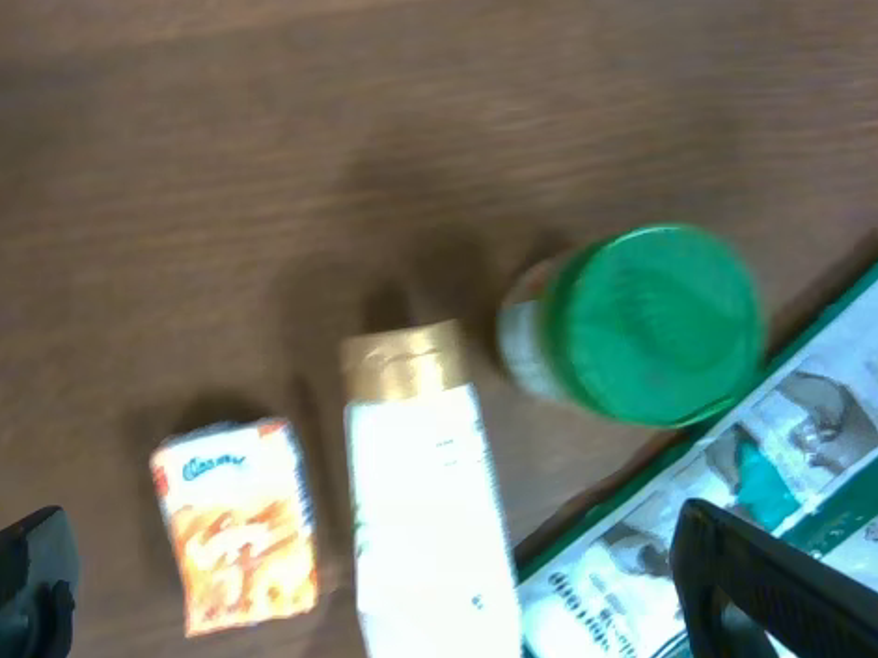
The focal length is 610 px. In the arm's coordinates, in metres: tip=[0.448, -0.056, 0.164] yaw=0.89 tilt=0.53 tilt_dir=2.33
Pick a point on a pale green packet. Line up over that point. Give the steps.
Pale green packet: pixel (834, 461)
Spot straight below the gripper: (347, 434)
Gap right in the image ≈ 0.218 m
Gap up in the image ≈ -0.014 m
Image right, in the arm's axes = (cos(yaw), sin(yaw)) = (cos(0.89), sin(0.89)) = (0.629, 0.777)
Image up, in the arm's axes = (-sin(yaw), cos(yaw)) = (-0.777, 0.629)
Move = gap right × image right + gap up × image up = 0.218 × (0.629, 0.777) + (-0.014) × (-0.777, 0.629) = (0.148, 0.161) m
Target = tip + move = (0.448, -0.056) + (0.148, 0.161) = (0.596, 0.105) m
Distance to move = √(0.148² + 0.161²) = 0.219 m
Lined up already (within 0.02 m)? 0.219 ≥ 0.02, so no
